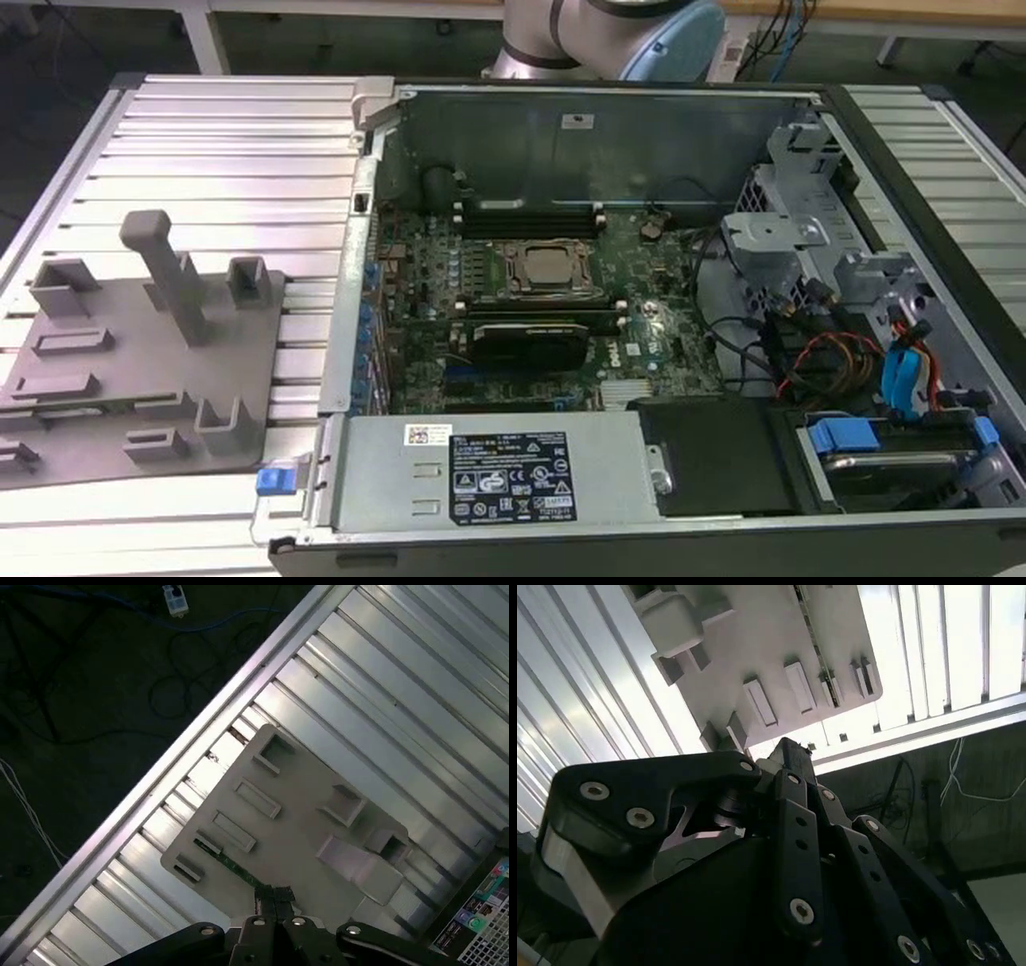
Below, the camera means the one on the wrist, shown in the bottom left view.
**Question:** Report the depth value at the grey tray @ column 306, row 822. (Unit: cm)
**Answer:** 36.5

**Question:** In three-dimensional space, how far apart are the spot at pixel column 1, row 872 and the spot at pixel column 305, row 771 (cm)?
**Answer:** 130.5

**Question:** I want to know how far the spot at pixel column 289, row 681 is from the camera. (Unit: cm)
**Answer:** 37.9

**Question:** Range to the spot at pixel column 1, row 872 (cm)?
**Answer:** 114.5

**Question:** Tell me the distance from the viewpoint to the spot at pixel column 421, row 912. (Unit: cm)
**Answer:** 37.3

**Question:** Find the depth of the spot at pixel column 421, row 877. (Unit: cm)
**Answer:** 37.5

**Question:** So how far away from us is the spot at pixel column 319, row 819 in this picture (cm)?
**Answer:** 36.6

